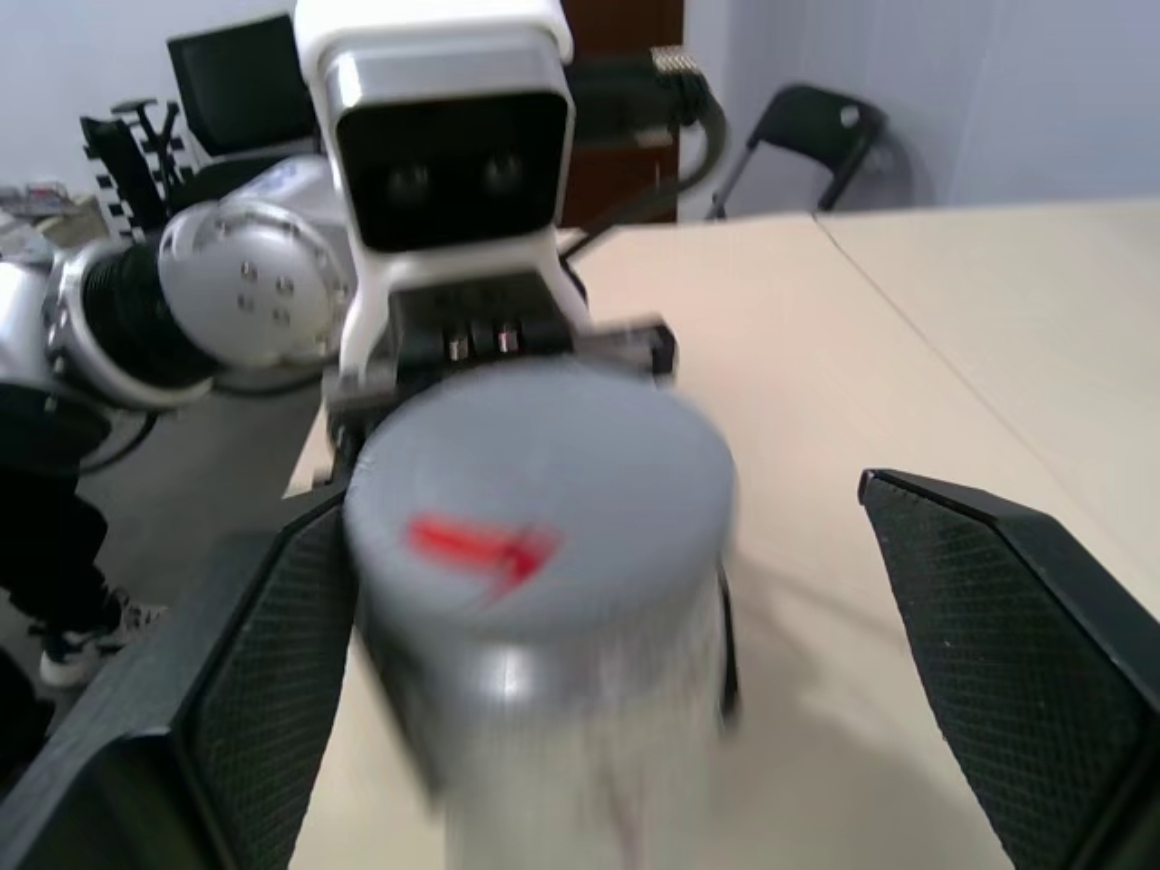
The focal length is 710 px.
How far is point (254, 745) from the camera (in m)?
0.06
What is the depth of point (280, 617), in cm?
6.8
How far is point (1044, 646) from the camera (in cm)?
6.5
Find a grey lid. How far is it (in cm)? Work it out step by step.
Position in the image: (566, 457)
Edge pixels: (344, 511), (733, 487)
Apparent size = sqrt((733 - 344)^2 + (511 - 487)^2) = 390 px
Real size: about 4.8 cm
Distance from the camera = focal length * real size / apparent size = 710 * 4.8 / 390 = 8.7 cm
